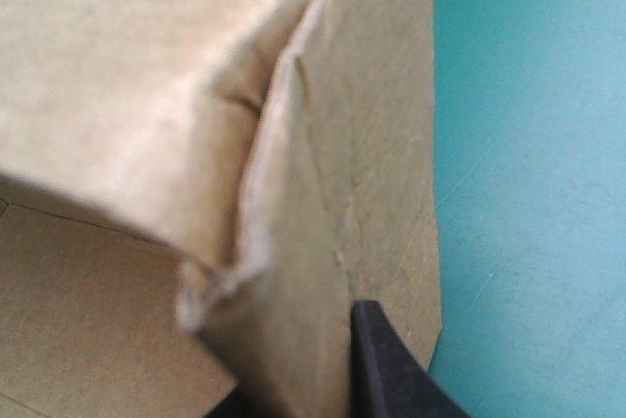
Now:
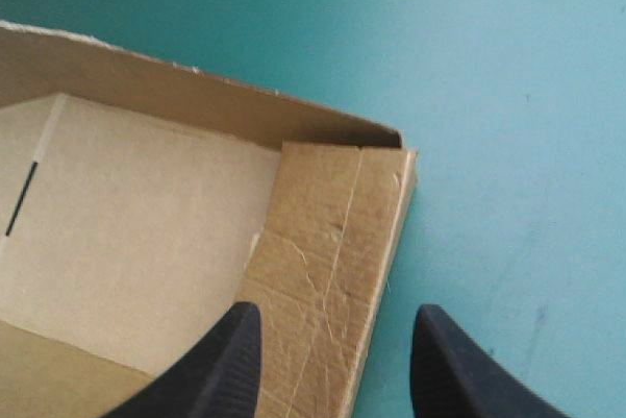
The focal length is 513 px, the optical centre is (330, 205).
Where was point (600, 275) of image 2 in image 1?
out of view
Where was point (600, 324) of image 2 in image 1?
out of view
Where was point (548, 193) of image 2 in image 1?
out of view
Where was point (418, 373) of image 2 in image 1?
on the gripper
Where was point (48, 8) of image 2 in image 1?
out of view
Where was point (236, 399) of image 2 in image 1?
on the gripper
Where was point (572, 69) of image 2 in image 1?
out of view
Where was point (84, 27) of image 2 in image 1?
out of view
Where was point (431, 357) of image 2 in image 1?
on the gripper
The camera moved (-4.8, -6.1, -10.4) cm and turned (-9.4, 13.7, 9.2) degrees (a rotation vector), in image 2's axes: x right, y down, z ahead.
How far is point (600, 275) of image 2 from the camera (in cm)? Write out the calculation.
In image 1: out of view, so can't triangulate
Depth by eye ≈ 32.3 cm
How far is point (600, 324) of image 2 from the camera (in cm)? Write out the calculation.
In image 1: out of view, so can't triangulate
Depth by eye ≈ 31.7 cm
